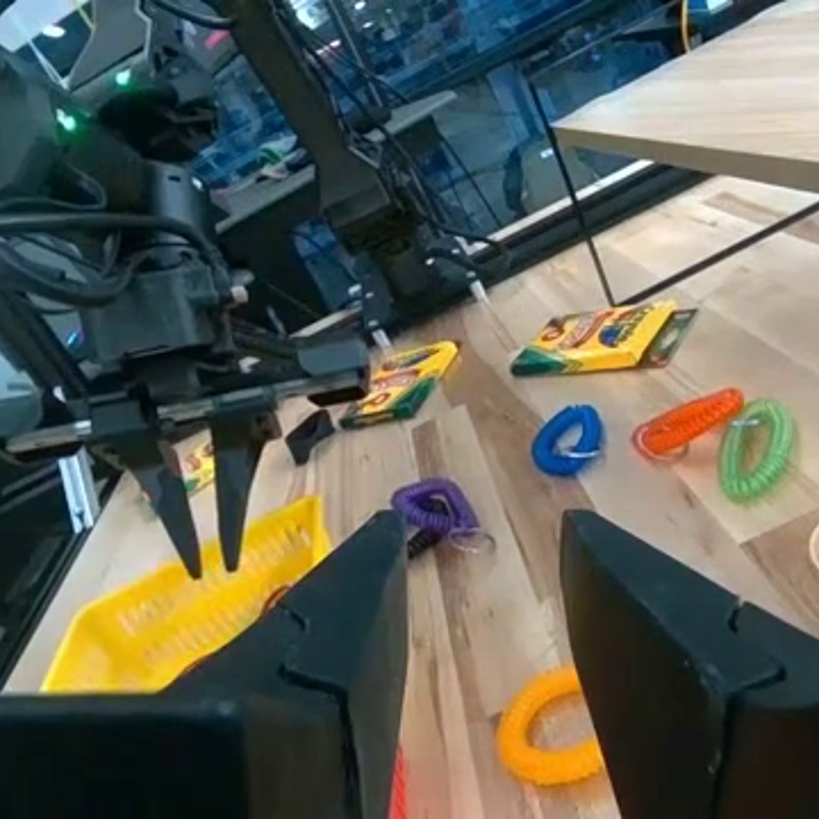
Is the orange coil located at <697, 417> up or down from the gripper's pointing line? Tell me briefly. Move down.
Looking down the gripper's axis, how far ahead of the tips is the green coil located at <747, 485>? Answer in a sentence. The along-axis distance from the fingertips to the green coil located at <747, 485> works out to 200 mm.
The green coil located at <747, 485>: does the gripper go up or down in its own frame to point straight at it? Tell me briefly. It's down in the gripper's frame.
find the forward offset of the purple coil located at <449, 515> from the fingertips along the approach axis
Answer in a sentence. Along where the gripper points, the separation between its tips and the purple coil located at <449, 515> is 268 mm.
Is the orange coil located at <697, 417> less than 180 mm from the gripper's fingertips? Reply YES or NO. NO
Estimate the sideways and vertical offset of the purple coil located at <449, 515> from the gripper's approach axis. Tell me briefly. It's 3 mm to the left and 142 mm down.
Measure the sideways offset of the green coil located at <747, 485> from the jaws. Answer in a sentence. The side-to-side move that centers the gripper on the green coil located at <747, 485> is 129 mm to the right.
